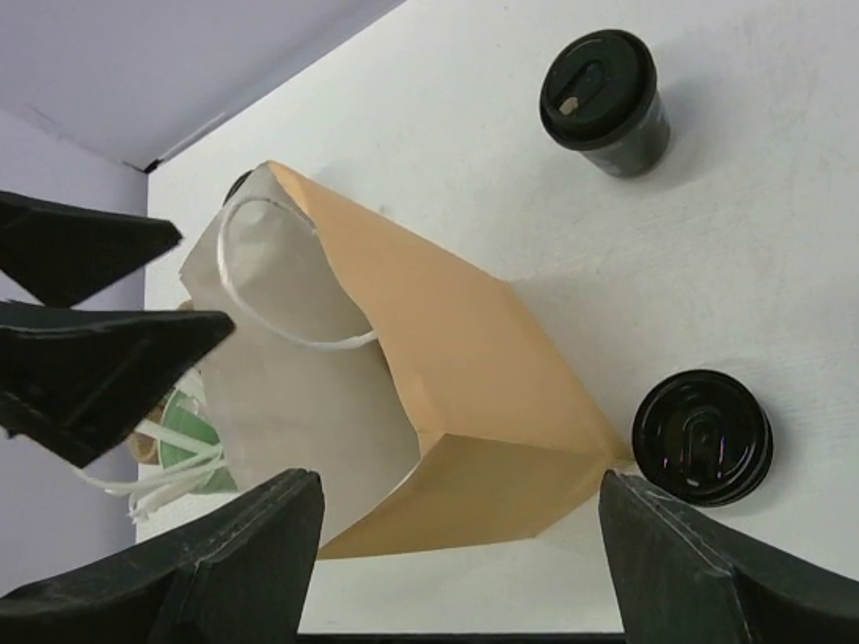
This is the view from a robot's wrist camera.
Q1. Would the black lid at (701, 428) survive a crop that discards everything to the right of the gripper?
A1. No.

Q2. Which edge of the image, left or right, is the black lid closer to than the gripper is?
A2. Right.

